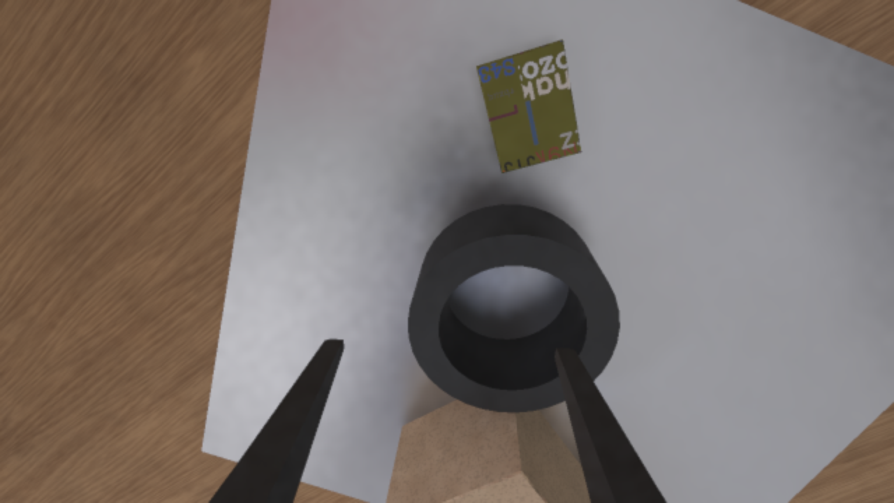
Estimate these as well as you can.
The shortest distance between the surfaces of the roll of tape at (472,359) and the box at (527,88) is 2.1 centimetres.
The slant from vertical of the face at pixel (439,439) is 0°.
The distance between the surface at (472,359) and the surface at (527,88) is 15.1 centimetres.
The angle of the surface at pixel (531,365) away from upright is 0°.
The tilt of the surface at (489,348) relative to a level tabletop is 90°.
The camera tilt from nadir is 24°.
